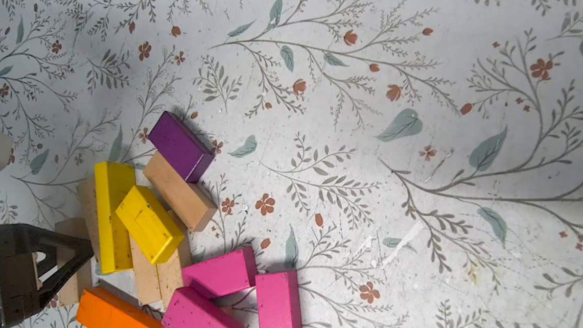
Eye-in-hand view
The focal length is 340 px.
(1) Which side of centre, left or right, is the only one the plain tan block @ (192, 204) is present in?
(A) right
(B) left
Solution: (B)
(2) Which way should I slide the picture under the crop box to centre the magenta block @ (195, 321), left or right?
(A) left
(B) right
Solution: (B)
(3) Compared with the spot now at the image centre, does the plain tan block @ (192, 204) slip out of the picture earlier or later when the camera turns right?
(A) later
(B) earlier
Solution: (B)
(4) After a pan to centre the magenta block @ (195, 321) that goes twice as far as needed, on which side of centre does the magenta block @ (195, 321) end up, left or right?
(A) right
(B) left
Solution: (A)
